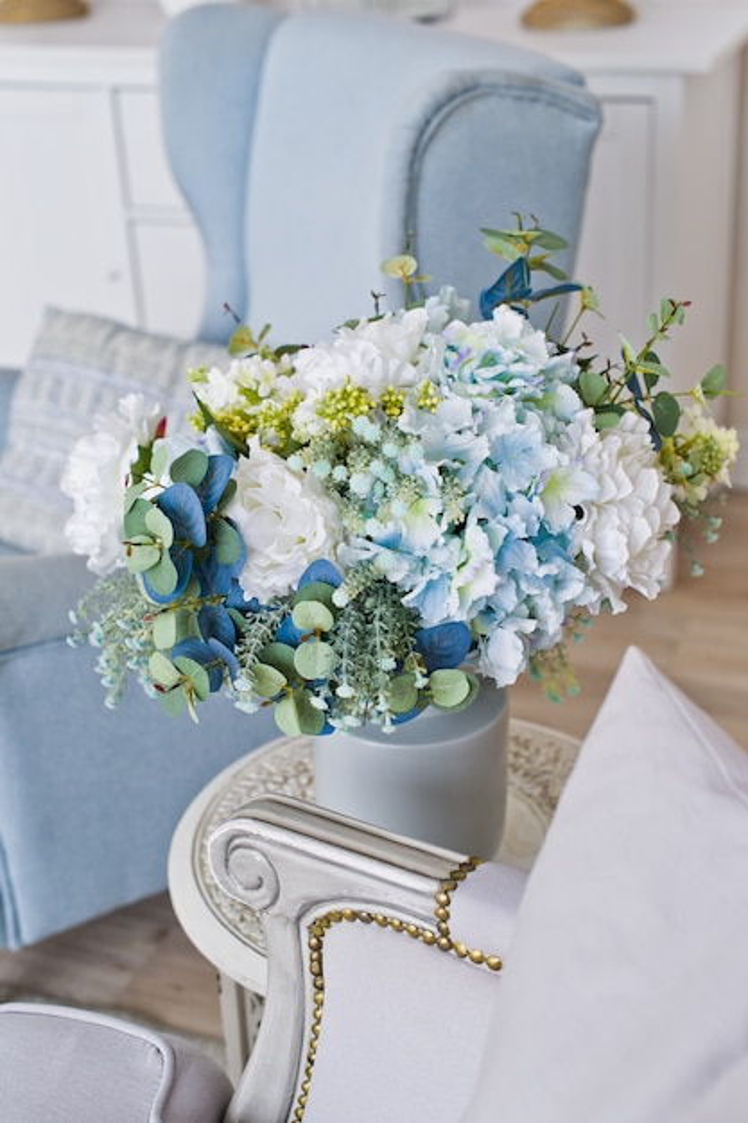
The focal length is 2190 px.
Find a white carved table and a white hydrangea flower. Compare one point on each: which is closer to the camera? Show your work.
White carved table: at (295, 777), depth ≈ 192.2 cm
White hydrangea flower: at (625, 517), depth ≈ 154.7 cm
Depths: 154.7 < 192.2
Closer: white hydrangea flower
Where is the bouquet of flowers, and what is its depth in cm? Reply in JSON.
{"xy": [391, 508], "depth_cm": 151.3}
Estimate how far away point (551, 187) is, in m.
2.263
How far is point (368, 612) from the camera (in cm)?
154.9
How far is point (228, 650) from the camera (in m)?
1.546
